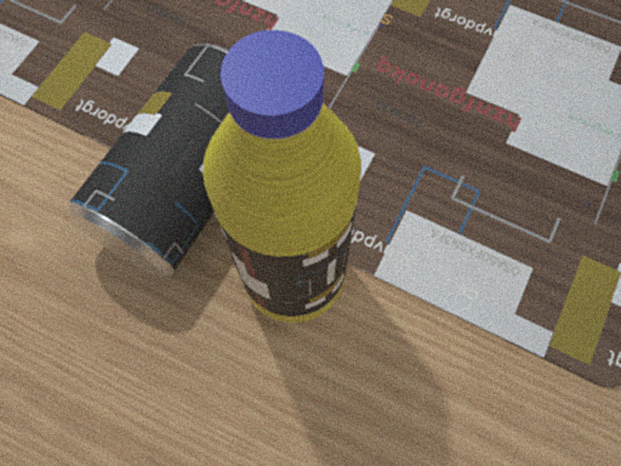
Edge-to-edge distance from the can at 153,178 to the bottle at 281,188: 2.1 centimetres
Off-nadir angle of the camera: 22°
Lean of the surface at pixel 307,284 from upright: 0°
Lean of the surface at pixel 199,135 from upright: 62°
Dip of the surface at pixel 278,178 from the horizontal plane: 65°
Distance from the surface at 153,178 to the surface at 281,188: 12.3 centimetres
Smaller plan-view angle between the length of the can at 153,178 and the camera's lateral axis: 61°
